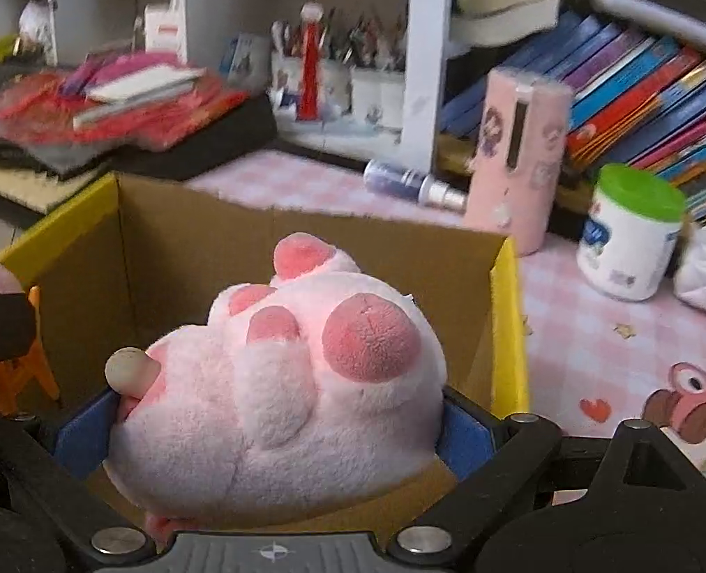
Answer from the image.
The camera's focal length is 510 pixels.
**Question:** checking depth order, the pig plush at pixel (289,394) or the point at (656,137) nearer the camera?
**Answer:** Between the pig plush at pixel (289,394) and the point at (656,137), the one that comes first in depth is the pig plush at pixel (289,394).

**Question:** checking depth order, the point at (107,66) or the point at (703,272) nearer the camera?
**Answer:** Between the point at (107,66) and the point at (703,272), the one that comes first in depth is the point at (703,272).

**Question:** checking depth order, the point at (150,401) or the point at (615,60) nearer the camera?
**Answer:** Between the point at (150,401) and the point at (615,60), the one that comes first in depth is the point at (150,401).

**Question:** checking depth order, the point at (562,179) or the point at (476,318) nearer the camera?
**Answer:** Between the point at (562,179) and the point at (476,318), the one that comes first in depth is the point at (476,318).

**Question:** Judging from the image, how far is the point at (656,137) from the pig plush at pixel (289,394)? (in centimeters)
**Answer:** Measured point to point, the point at (656,137) and the pig plush at pixel (289,394) are 57.8 centimetres apart.

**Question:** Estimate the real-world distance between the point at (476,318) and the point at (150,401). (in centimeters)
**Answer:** Going straight from the point at (476,318) to the point at (150,401) covers 22.4 centimetres.

